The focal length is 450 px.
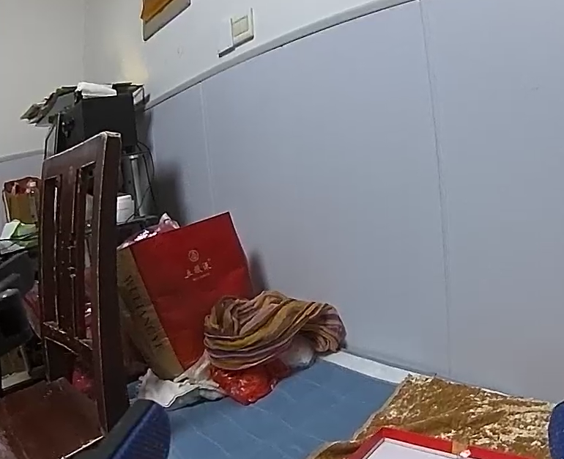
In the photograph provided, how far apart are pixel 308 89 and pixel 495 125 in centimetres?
44.7

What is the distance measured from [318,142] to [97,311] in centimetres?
57.9

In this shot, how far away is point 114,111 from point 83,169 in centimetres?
56.6

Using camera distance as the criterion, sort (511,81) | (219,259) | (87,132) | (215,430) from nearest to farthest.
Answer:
(511,81) → (215,430) → (219,259) → (87,132)

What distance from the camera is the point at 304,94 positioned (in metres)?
0.99

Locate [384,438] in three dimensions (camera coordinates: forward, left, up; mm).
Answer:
(657, -158, -333)

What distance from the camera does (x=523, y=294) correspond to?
0.67m

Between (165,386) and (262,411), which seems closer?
(262,411)

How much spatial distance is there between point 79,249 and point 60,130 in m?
0.80

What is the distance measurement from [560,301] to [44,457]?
876 mm

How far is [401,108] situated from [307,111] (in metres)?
0.25

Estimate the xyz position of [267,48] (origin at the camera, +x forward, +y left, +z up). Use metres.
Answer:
(1.064, 0.047, 0.447)

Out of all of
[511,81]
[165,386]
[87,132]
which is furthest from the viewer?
[87,132]

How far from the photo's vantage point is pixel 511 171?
0.66m

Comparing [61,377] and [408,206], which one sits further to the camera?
[61,377]

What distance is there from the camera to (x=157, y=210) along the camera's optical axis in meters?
1.64

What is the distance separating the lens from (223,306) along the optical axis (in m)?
0.95

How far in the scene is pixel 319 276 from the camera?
1051 mm

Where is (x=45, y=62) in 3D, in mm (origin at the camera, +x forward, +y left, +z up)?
(2171, 1348, 945)

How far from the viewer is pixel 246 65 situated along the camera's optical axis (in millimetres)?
1133

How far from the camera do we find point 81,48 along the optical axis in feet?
7.54

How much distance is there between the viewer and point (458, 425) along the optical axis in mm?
645

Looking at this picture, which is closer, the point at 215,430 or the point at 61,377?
the point at 215,430
